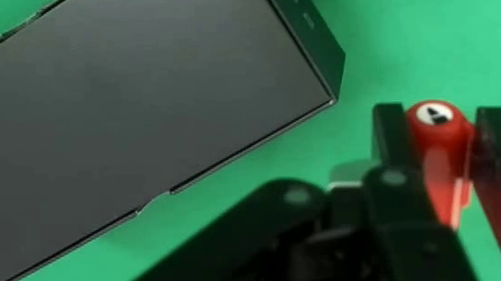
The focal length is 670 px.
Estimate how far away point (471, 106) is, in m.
0.366
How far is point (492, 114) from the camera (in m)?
0.161
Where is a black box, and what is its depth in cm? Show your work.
Position in the image: (175, 61)
Opposite edges: (49, 5), (165, 192)
Size in the image = sqrt((165 - 49)^2 + (192 - 5)^2) = 220 px
Actual size ≈ 9.6 cm
Depth = focal length * actual size / size in the image = 670 * 9.6 / 220 = 29.2 cm
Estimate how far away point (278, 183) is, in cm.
12.3
